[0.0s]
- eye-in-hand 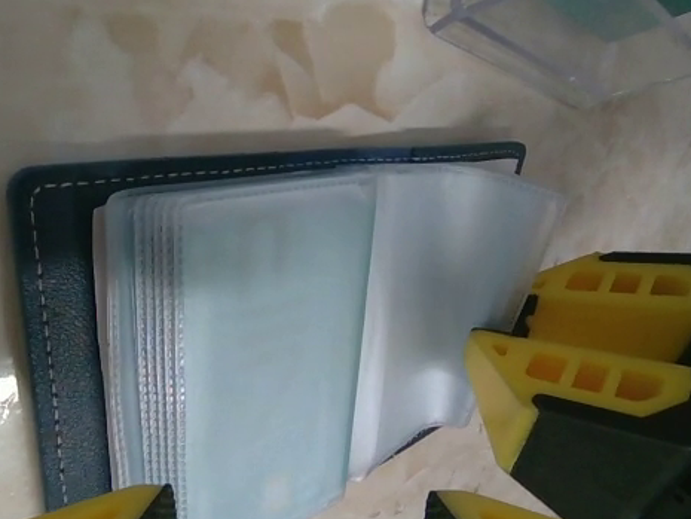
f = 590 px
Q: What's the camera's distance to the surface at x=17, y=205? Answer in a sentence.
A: I'd estimate 9.6 cm.
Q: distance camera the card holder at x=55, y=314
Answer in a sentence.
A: The card holder at x=55, y=314 sits about 10.4 cm away.
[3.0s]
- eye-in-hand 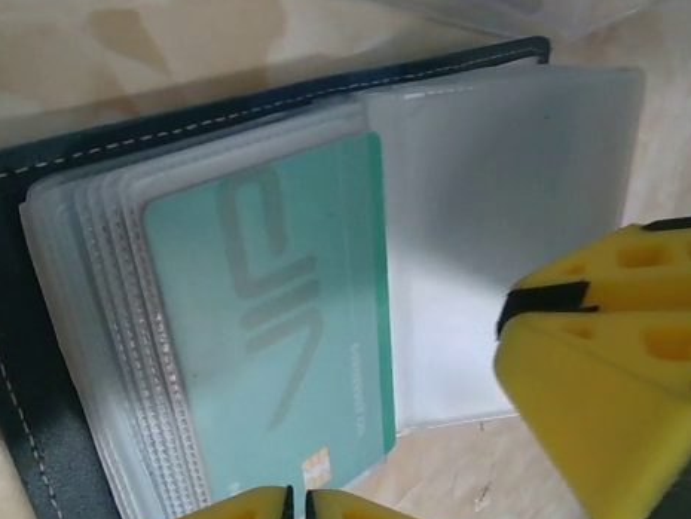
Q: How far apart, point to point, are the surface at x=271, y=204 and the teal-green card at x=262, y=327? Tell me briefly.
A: approx 2.4 cm
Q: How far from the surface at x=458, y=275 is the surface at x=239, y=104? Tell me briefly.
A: Close to 7.0 cm.
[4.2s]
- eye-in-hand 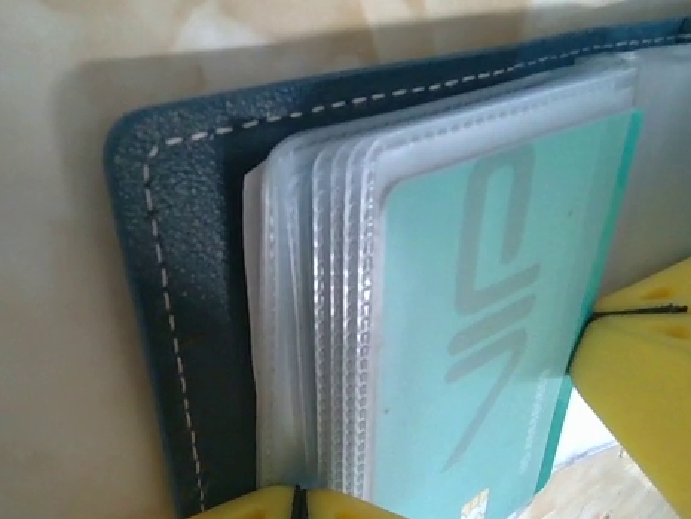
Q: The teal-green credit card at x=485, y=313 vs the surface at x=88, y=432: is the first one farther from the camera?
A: Yep.
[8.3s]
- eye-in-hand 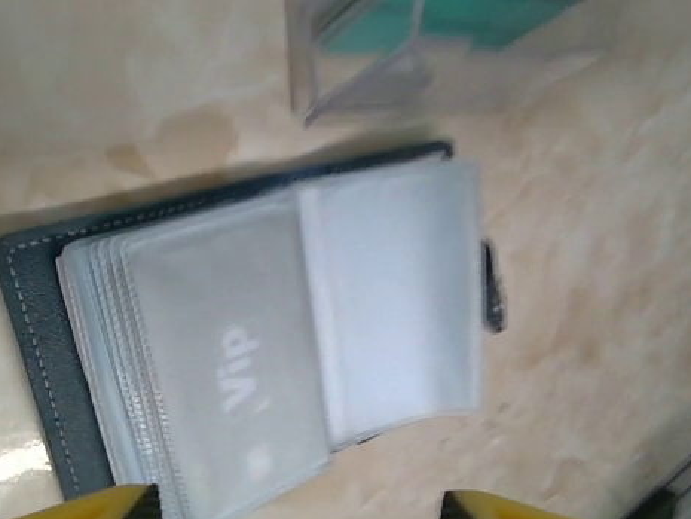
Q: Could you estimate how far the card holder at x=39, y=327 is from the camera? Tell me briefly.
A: Roughly 13.5 cm.
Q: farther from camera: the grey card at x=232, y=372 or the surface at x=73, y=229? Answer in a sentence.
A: The grey card at x=232, y=372 is further.
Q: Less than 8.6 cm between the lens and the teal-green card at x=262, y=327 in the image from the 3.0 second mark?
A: Nope.
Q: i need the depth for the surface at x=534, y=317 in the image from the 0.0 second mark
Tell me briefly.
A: 19.6 cm, roughly.
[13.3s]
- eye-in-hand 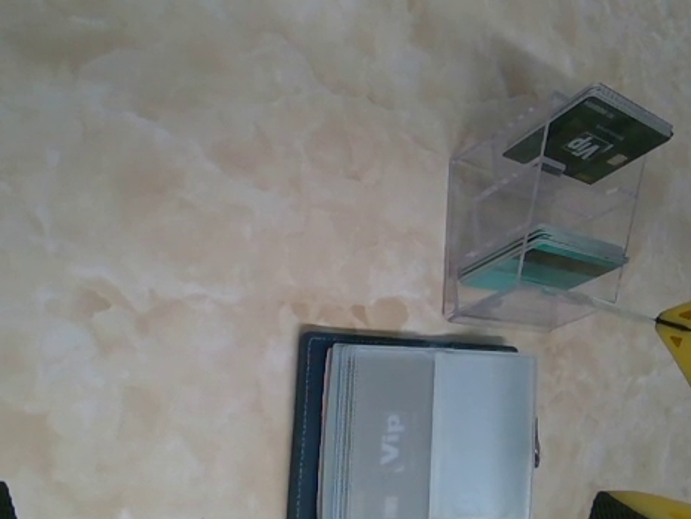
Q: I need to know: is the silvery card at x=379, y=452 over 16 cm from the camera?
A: Yep.
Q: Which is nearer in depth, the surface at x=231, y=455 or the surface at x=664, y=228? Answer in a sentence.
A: That would be the surface at x=231, y=455.
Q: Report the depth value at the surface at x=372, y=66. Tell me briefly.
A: About 31.8 cm.
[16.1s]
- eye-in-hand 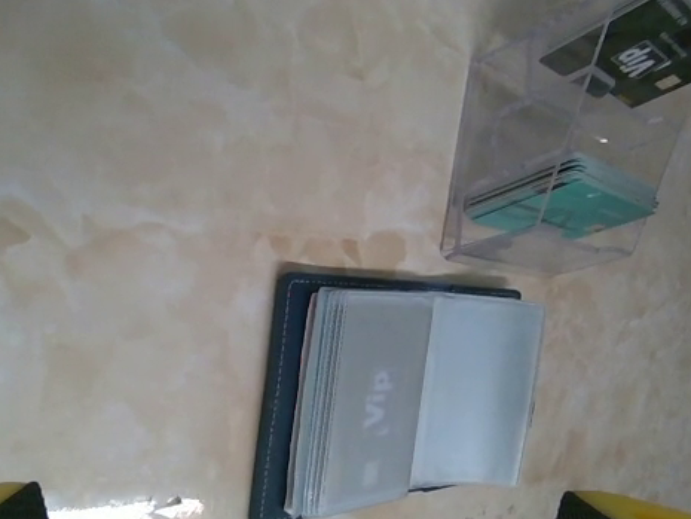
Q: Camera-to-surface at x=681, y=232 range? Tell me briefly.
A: About 49.7 cm from the camera.
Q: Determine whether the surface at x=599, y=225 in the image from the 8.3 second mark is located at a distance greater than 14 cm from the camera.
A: Yep.
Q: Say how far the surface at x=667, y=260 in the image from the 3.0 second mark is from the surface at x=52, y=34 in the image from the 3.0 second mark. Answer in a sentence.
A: I get 12.2 cm.
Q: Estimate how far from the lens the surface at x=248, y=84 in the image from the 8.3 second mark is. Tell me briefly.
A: Roughly 17.1 cm from the viewpoint.
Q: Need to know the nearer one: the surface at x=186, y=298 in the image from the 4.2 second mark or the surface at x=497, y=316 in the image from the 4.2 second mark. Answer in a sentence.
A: The surface at x=186, y=298 in the image from the 4.2 second mark sits closer.
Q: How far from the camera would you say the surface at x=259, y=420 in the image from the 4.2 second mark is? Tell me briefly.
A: 7.8 cm.
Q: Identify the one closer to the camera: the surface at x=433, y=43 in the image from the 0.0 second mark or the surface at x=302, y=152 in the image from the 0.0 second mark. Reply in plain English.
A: Going with the surface at x=302, y=152 in the image from the 0.0 second mark.
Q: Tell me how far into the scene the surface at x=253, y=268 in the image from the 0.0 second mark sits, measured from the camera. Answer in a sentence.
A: It's about 12.3 cm away.
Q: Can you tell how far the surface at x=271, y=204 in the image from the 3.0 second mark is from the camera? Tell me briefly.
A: 10.8 cm.
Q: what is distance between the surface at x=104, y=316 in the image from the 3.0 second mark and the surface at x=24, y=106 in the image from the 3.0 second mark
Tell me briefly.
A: Straight line: 3.4 cm.
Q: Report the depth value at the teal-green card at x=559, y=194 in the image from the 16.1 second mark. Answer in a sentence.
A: The camera is 26.5 cm from the teal-green card at x=559, y=194 in the image from the 16.1 second mark.
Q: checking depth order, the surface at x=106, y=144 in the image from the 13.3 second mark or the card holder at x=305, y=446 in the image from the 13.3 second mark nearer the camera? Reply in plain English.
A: The surface at x=106, y=144 in the image from the 13.3 second mark.
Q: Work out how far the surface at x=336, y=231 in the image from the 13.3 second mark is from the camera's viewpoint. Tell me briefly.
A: 29.4 cm, roughly.
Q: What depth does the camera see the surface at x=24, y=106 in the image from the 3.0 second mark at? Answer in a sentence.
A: That's 8.7 cm.
